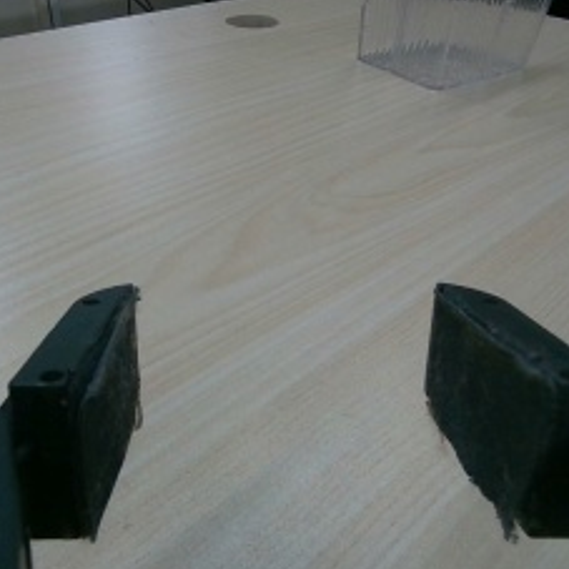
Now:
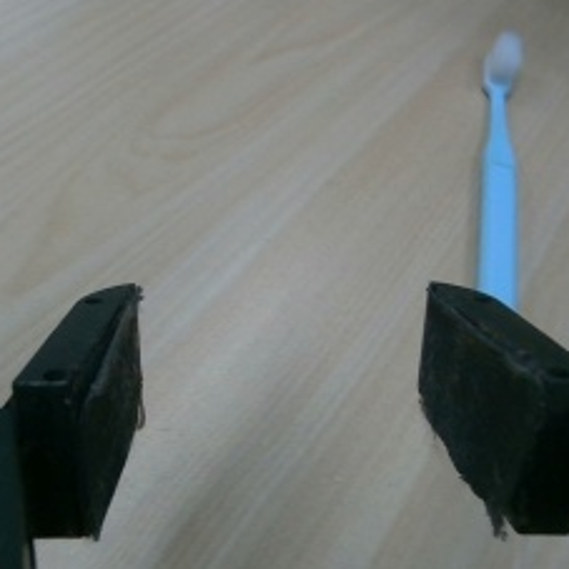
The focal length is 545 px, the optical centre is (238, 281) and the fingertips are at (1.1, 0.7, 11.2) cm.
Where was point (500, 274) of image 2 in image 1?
out of view
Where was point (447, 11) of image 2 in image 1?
out of view
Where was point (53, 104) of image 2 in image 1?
[241, 163]
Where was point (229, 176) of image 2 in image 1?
[402, 228]
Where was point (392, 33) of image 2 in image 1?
[547, 145]
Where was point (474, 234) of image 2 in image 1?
out of view
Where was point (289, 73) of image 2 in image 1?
[452, 163]
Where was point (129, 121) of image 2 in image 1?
[308, 181]
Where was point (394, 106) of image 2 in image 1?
[556, 195]
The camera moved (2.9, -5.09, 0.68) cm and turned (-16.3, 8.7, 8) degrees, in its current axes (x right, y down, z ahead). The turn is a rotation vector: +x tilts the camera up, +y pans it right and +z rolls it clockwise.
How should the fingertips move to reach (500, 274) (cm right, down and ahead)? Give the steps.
Match in image 1: out of view, so can't triangulate
Depth by eye ≈ 17.7 cm
Right of the camera = (x − centre x) × depth / focal length = (500 − 238) × 17.7 / 545 = 8.5 cm
Down from the camera = (y − centre y) × depth / focal length = (274 − 281) × 17.7 / 545 = -0.2 cm
From the fingertips = (right, down, depth) − fingertips = (8.5, -0.2, 17.7) − (1.1, 0.7, 11.2) = (7.4, -0.9, 6.5) cm
Is that point where the fingertips would close? no
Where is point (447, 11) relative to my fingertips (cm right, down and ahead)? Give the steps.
Match in image 1: out of view, so can't triangulate
Depth by eye ≈ 28.8 cm
Right of the camera ≈ 11.2 cm
Down from the camera ≈ -14.5 cm
From the fingertips = (right, down, depth) − fingertips = (11.2, -14.5, 28.8) − (1.1, 0.7, 11.2) = (10.1, -15.2, 17.6) cm
Is that point where the fingertips would close? no
